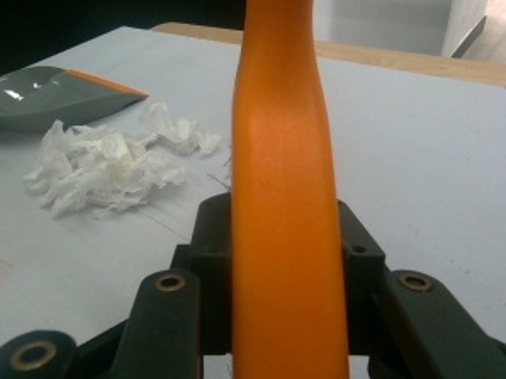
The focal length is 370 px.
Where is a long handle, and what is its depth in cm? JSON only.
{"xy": [289, 296], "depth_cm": 7.0}
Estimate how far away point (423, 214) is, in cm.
24.1
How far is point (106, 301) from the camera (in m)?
0.218
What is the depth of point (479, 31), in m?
1.985
